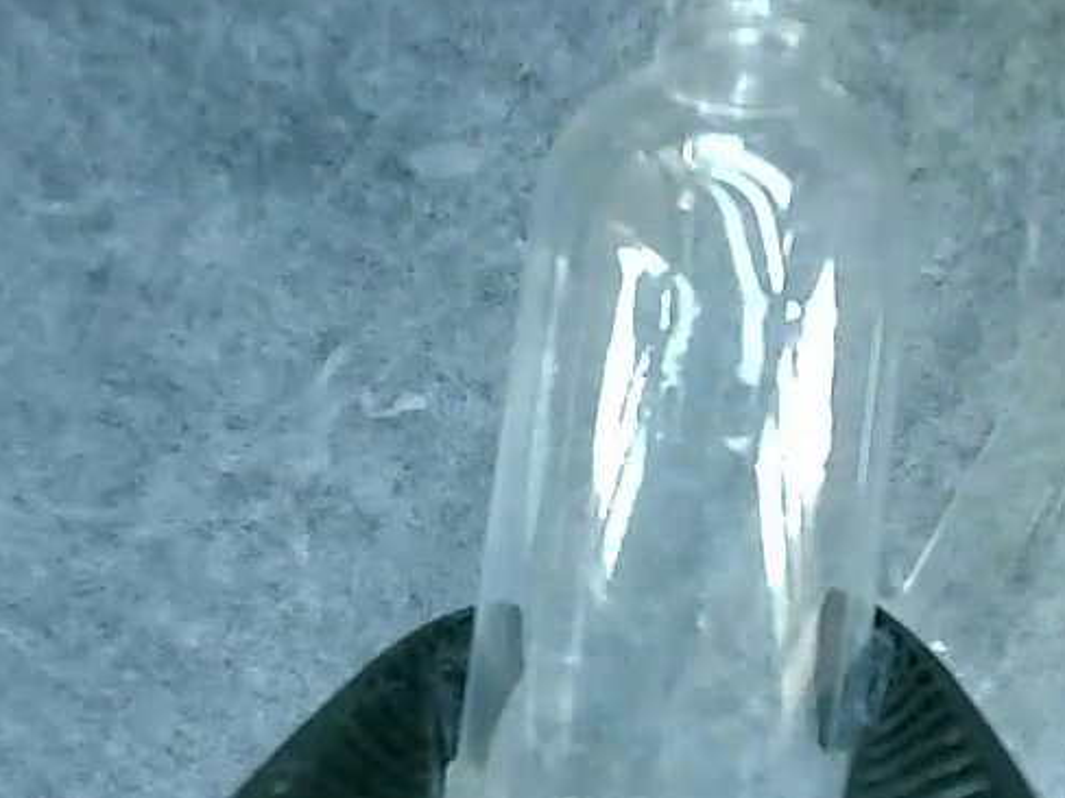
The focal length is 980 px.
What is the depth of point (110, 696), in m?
0.212
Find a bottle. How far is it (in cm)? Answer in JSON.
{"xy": [679, 589], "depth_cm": 17.7}
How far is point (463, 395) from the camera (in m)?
0.203
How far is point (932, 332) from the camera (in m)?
0.203
